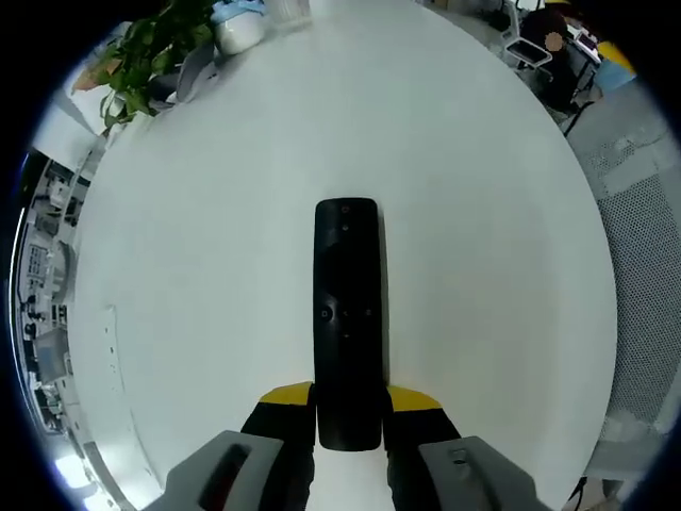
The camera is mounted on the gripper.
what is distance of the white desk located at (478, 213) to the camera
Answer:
Depth: 13.3 centimeters.
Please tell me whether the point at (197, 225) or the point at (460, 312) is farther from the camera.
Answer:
The point at (197, 225).
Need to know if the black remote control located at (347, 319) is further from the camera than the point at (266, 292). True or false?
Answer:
False
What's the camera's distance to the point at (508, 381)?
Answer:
Estimated at 11.3 centimeters.
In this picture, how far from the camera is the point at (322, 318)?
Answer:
That's 11.2 centimeters.
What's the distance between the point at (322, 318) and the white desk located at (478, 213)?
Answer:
Estimated: 12.2 centimeters.
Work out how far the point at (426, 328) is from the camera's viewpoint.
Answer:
The depth is 12.7 centimeters.
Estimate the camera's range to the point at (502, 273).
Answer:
Its depth is about 12.5 centimeters.
